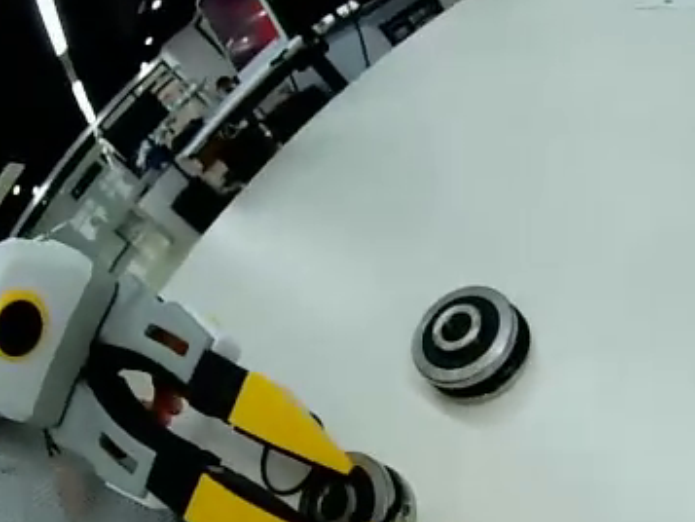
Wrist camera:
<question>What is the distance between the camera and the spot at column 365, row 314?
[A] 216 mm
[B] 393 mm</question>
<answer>A</answer>
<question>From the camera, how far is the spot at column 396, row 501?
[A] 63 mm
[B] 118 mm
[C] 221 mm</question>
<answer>B</answer>
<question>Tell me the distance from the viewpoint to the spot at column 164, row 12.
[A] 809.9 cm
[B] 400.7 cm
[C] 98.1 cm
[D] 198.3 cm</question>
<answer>B</answer>
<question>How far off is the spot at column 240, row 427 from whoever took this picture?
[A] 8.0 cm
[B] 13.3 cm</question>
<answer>B</answer>
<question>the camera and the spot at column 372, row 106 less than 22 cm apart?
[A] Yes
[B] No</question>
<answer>B</answer>
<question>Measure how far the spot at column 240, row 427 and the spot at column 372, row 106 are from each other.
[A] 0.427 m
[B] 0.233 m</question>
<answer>A</answer>
